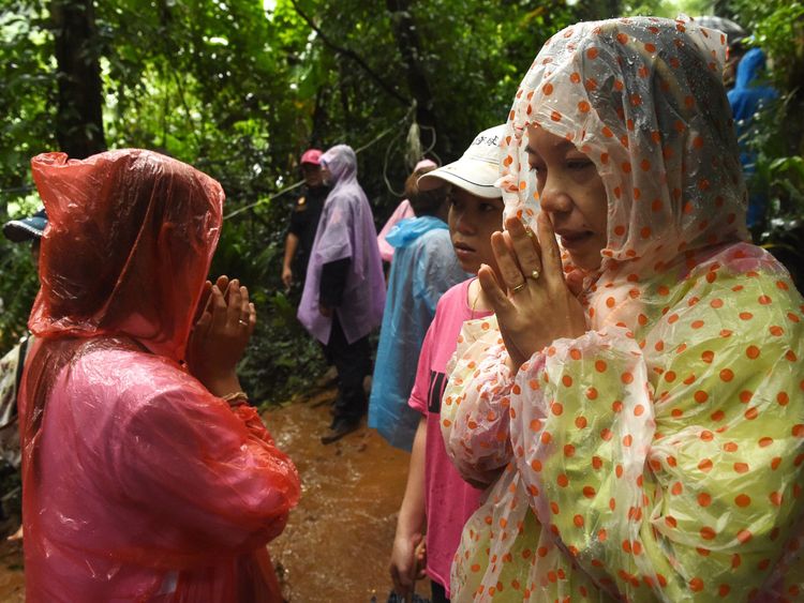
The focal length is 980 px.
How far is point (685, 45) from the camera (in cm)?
184.3
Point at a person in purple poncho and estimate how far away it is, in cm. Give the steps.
Location: (345, 286)
Endpoints: (343, 145), (345, 434)
Span in pixels = sqrt((345 - 343)^2 + (434 - 145)^2) = 289 px
Physical span ≈ 141.9 cm
Distance from the camera = focal length * physical span / span in pixels = 980 * 141.9 / 289 = 481.2 cm
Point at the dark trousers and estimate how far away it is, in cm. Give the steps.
Location: (350, 372)
Endpoints: (337, 316), (354, 420)
Span in pixels = sqrt((354 - 337)^2 + (420 - 316)^2) = 105 px
Physical span ≈ 53.7 cm
Distance from the camera = focal length * physical span / span in pixels = 980 * 53.7 / 105 = 501.2 cm
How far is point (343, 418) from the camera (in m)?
5.083
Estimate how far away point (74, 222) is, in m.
2.137
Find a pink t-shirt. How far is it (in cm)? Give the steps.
Location: (437, 463)
Endpoints: (444, 294), (448, 596)
Span in pixels = sqrt((448 - 444)^2 + (596 - 294)^2) = 302 px
Physical span ≈ 74.2 cm
Distance from the camera = focal length * physical span / span in pixels = 980 * 74.2 / 302 = 240.8 cm
